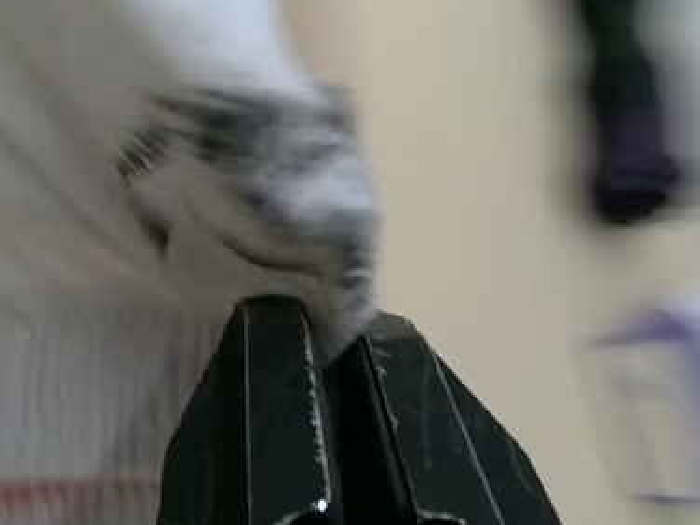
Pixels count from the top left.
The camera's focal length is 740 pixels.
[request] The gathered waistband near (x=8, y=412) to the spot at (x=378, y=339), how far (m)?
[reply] About 0.060 m, straight-line.
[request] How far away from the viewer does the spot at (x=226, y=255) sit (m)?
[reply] Its depth is about 0.075 m.
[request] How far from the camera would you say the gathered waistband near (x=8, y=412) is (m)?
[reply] The camera is 0.101 m from the gathered waistband near (x=8, y=412).
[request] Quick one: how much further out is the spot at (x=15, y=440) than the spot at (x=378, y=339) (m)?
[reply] Something like 0.026 m.
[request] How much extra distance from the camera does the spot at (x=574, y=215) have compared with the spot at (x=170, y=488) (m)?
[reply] Close to 0.290 m.
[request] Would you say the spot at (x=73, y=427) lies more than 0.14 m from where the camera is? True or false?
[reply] false
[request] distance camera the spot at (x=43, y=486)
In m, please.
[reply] The spot at (x=43, y=486) sits about 0.098 m away.
